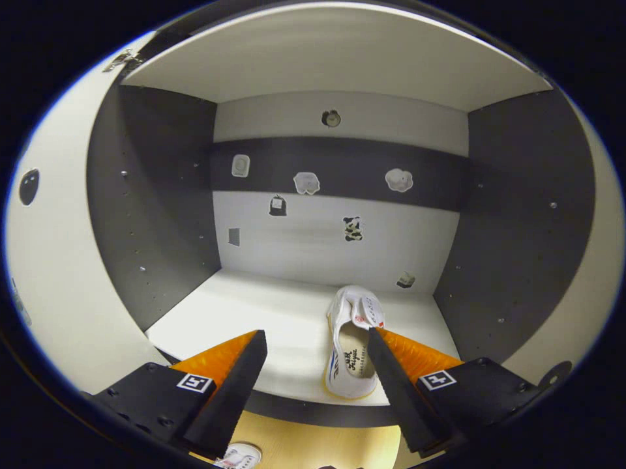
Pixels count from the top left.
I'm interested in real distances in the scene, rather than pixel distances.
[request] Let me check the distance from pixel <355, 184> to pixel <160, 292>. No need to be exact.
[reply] 39 cm
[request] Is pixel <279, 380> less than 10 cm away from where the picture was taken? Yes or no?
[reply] no
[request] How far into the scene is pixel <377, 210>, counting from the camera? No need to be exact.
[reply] 35 cm
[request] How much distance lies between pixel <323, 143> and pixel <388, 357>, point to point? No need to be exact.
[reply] 34 cm
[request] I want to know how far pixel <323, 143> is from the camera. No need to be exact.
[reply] 32 cm
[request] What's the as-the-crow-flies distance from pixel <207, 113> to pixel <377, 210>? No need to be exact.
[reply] 39 cm
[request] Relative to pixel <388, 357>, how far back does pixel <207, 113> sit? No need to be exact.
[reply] 21 cm
